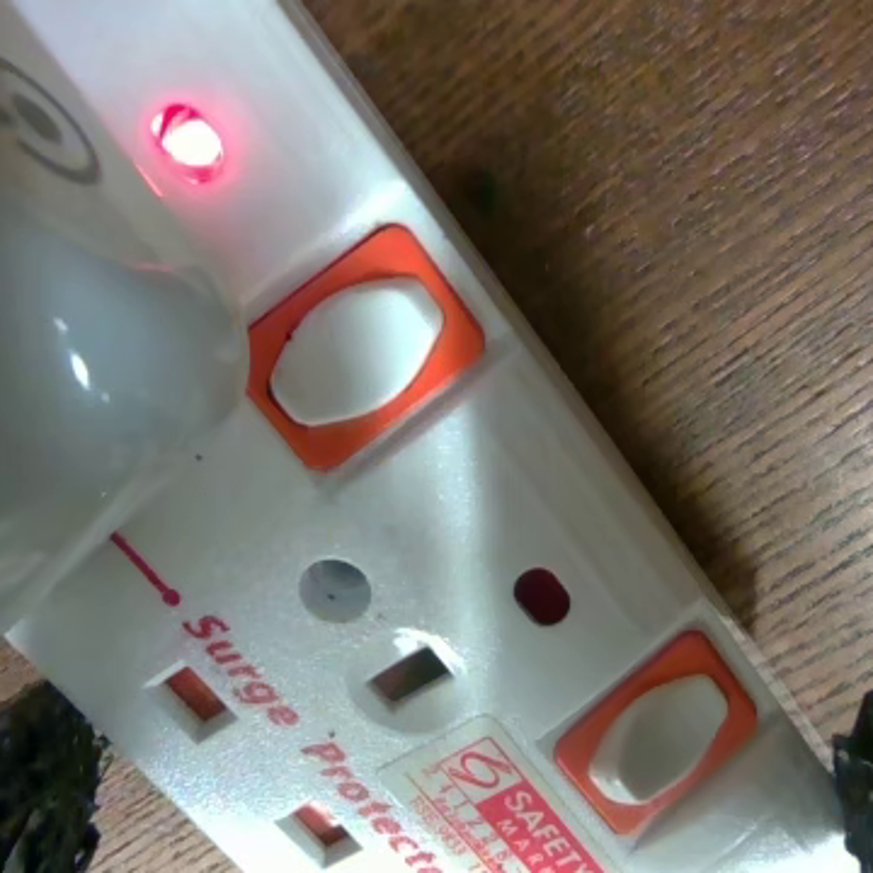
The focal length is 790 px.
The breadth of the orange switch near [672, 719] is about 0.021 metres.
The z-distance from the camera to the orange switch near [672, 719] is 0.087 metres.
